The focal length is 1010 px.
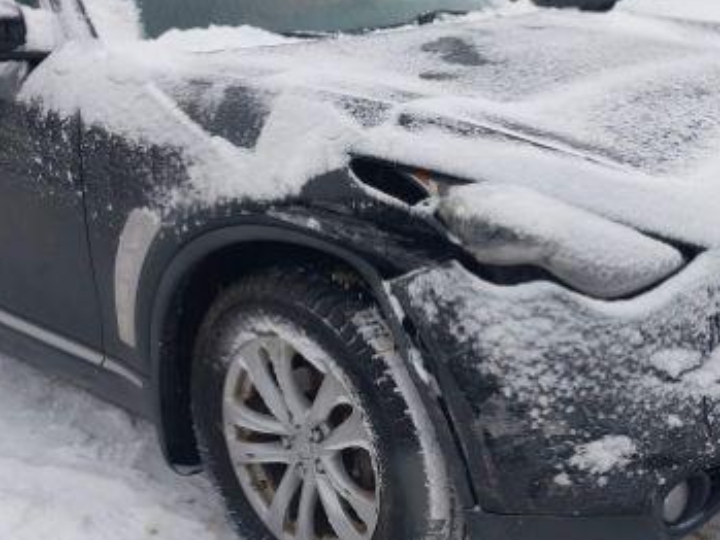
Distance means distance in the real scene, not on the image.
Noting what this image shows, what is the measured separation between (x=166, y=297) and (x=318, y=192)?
1.87 ft

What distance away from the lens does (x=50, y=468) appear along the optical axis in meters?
3.13

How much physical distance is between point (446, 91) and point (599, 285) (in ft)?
2.23

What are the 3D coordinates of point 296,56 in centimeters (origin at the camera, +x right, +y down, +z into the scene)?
(-17, -57, 270)

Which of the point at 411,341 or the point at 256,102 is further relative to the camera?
the point at 256,102

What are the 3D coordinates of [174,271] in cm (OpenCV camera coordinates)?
(-45, 0, 246)

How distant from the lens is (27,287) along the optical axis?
9.90 ft

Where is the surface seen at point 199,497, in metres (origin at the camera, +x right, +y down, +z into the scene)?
(-0.48, 0.68, 3.00)

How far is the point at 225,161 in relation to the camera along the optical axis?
2.35 m

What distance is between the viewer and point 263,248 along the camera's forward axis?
2364 mm

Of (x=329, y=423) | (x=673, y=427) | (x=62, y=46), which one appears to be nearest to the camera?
(x=673, y=427)

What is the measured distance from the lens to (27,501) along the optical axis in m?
2.95

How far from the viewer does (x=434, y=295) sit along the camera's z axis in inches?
77.6

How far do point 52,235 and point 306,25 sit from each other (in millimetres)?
983

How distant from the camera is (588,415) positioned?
190 cm

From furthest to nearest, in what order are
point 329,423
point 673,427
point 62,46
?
point 62,46, point 329,423, point 673,427

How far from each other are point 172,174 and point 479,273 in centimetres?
87

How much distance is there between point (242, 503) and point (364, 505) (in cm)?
44

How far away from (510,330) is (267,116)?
2.65 ft

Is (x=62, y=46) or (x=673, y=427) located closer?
(x=673, y=427)

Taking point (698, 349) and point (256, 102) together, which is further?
point (256, 102)

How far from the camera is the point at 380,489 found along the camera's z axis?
7.16 feet

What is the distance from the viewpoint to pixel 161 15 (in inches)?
113
